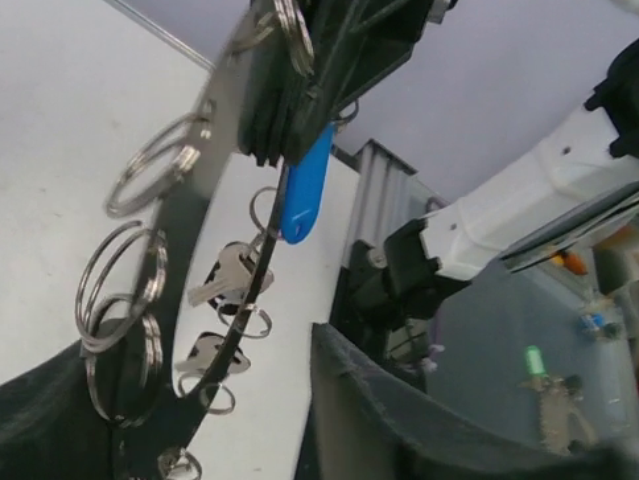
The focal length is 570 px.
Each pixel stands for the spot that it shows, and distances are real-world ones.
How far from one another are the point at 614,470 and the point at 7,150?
1.944 feet

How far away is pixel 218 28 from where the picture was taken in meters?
0.808

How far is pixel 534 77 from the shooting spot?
0.796 metres

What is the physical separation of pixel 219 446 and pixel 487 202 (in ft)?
1.093

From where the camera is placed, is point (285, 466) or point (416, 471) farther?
point (285, 466)

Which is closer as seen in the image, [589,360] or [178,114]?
[178,114]

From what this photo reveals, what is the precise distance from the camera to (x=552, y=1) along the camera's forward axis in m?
0.730

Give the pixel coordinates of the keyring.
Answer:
(182, 247)

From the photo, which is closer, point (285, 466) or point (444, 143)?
point (285, 466)

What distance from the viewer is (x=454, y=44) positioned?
0.781 m

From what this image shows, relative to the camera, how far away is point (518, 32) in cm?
75.9

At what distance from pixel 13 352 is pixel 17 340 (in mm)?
11

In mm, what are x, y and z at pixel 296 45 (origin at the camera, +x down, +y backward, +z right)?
(-46, -139, -6)

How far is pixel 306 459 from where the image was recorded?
554 millimetres

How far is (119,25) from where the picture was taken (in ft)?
2.333

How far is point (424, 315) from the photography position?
63.3 centimetres

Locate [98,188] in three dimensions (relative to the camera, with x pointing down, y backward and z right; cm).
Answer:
(-5.3, -56.6, -22.7)

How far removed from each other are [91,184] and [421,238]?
0.343 m
